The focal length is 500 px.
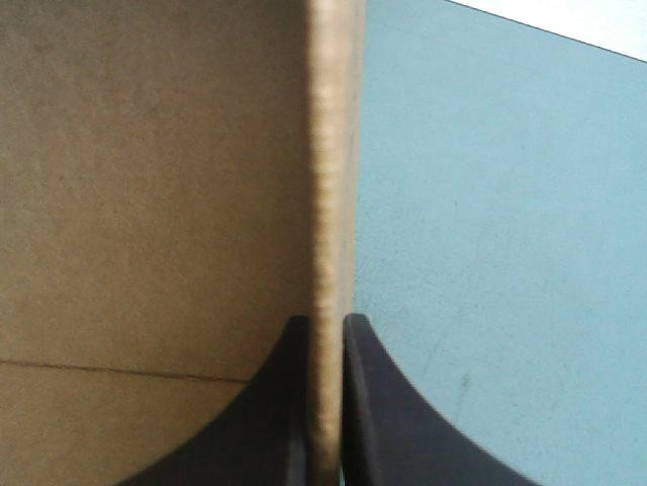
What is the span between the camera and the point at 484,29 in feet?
1.660

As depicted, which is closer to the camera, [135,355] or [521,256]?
[135,355]

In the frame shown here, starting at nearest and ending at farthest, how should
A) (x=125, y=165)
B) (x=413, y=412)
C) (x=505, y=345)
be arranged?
(x=413, y=412), (x=125, y=165), (x=505, y=345)

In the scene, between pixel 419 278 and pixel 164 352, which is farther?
pixel 419 278

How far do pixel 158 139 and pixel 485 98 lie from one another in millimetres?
393

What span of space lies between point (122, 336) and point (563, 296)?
0.360 m

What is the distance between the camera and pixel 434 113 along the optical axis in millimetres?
467

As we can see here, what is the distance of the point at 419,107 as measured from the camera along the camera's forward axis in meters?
0.468

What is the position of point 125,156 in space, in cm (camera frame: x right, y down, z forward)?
(-6.1, -1.9, 15.5)

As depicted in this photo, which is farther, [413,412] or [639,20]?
[639,20]

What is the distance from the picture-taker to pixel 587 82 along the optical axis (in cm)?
49.0

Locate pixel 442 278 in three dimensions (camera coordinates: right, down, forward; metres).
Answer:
(0.098, 0.049, 0.411)

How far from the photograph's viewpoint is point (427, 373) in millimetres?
384

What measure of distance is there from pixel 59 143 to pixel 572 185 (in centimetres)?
42.3

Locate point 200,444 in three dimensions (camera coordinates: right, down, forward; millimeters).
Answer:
(-17, 31, 68)

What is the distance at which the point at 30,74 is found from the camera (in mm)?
153

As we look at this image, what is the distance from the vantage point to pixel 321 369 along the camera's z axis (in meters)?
0.088

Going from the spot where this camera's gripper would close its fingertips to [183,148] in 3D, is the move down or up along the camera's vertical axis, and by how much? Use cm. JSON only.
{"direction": "up", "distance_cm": 5.4}

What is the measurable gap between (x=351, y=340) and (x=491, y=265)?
343 mm

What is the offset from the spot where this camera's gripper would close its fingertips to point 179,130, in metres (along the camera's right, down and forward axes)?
(-0.045, -0.059, 0.030)

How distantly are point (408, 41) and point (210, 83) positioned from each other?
15.43 inches

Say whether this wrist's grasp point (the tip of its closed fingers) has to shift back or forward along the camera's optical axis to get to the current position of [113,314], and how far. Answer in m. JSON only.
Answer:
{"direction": "forward", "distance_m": 0.045}

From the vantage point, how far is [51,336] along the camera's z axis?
0.172 m

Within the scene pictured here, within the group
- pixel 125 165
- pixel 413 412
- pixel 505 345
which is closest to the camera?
pixel 413 412

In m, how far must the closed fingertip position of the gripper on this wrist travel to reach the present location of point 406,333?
0.285

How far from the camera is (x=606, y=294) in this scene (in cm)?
41.6
